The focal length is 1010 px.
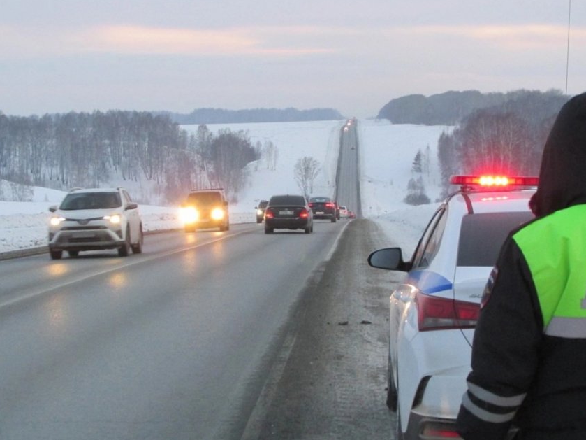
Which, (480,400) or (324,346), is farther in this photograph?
(324,346)

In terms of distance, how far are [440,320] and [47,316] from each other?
921cm

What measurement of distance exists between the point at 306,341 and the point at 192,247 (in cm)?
1856

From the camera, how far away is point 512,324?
109 inches

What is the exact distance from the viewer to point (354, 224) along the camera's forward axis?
52.3m

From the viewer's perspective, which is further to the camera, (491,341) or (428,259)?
(428,259)

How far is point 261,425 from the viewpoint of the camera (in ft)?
24.0

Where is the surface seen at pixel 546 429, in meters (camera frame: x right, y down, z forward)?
(0.69, 0.57, 2.75)

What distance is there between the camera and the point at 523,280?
278 cm

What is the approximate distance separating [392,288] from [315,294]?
1.62m

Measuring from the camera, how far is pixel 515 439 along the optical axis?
2.84 meters

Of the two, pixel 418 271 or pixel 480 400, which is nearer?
pixel 480 400

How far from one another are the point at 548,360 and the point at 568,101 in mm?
769

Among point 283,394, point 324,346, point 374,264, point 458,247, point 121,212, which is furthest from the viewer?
point 121,212

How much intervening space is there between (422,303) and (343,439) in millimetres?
1832

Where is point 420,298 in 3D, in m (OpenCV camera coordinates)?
(0.69, 0.42, 5.49)

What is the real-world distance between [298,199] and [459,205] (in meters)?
34.2

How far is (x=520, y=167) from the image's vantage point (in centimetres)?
6636

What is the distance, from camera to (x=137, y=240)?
27047 mm

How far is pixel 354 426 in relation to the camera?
7292mm

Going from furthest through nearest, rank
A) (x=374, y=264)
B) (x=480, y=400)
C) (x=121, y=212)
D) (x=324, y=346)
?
(x=121, y=212)
(x=324, y=346)
(x=374, y=264)
(x=480, y=400)

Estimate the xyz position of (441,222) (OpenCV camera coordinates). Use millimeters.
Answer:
(939, 18, 6427)

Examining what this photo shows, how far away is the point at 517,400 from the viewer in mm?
2757
